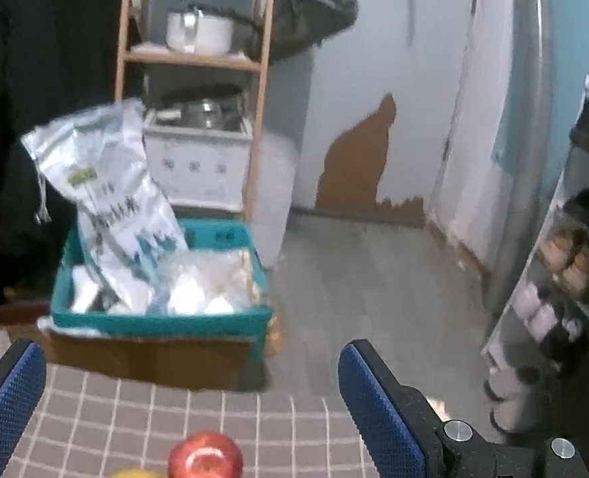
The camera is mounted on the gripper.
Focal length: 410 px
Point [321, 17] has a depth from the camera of 783mm.
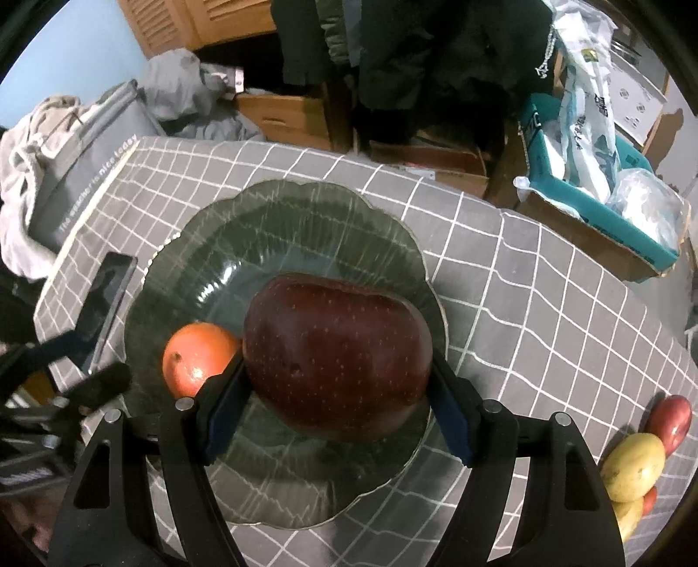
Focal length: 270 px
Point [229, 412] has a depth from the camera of 77mm.
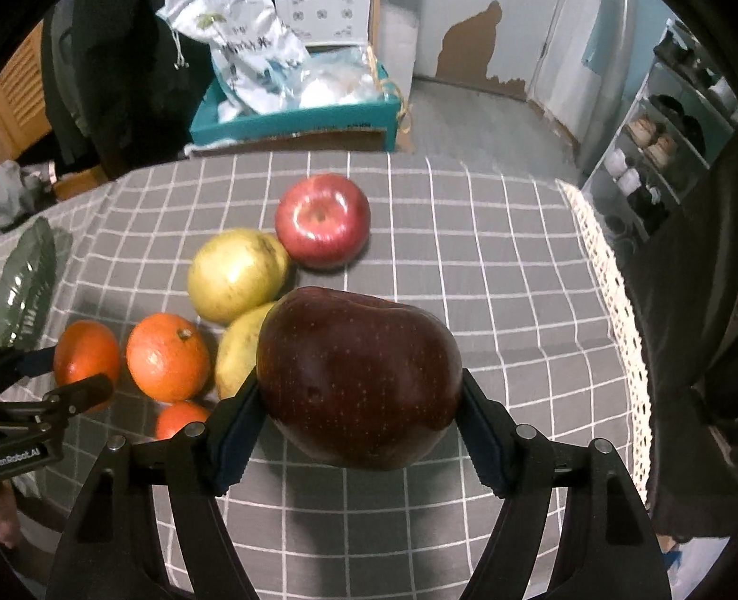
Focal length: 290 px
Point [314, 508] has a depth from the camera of 155mm.
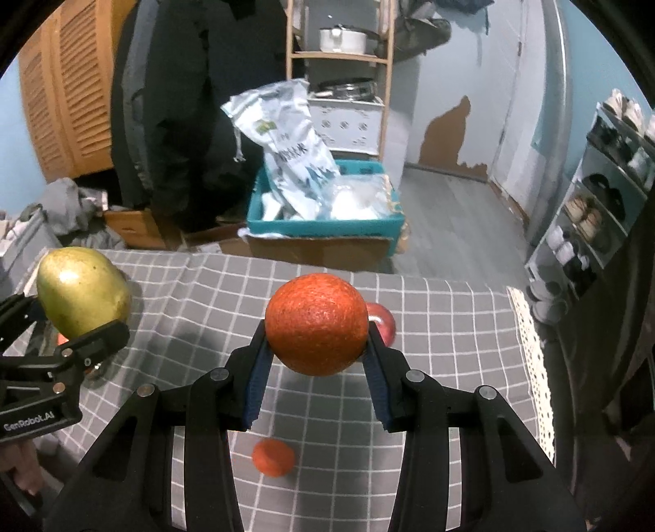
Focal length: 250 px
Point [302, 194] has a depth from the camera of 593mm.
